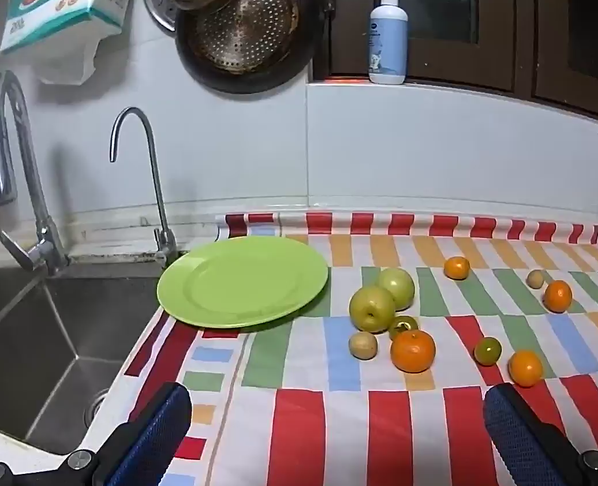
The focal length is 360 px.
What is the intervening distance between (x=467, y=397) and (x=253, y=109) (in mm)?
492

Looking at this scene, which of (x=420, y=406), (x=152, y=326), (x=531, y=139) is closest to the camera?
(x=420, y=406)

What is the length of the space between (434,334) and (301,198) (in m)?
0.329

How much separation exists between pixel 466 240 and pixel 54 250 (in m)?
0.747

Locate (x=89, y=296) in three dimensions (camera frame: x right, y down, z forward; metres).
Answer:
(-0.380, 0.085, 0.556)

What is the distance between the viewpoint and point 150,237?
62.0 centimetres

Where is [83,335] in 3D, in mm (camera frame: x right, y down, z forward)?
(-436, 167, 599)

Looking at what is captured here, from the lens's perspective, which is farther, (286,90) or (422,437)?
(286,90)

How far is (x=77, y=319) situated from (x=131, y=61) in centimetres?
47.8

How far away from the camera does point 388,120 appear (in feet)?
1.713

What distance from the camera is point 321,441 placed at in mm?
240

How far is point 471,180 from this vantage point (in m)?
0.545

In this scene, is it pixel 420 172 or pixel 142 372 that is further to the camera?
pixel 420 172

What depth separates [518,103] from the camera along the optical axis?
0.480m

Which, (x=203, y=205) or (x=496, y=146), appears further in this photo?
(x=203, y=205)

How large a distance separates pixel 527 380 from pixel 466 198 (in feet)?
1.229

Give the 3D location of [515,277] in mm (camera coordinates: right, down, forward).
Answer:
(308, 43, 437)

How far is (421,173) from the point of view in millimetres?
552

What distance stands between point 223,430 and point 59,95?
664 millimetres

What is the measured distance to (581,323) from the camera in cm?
33.1

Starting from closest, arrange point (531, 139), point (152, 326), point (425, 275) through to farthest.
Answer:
point (152, 326) < point (425, 275) < point (531, 139)

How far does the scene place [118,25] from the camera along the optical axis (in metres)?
0.432

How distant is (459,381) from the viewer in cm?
28.2
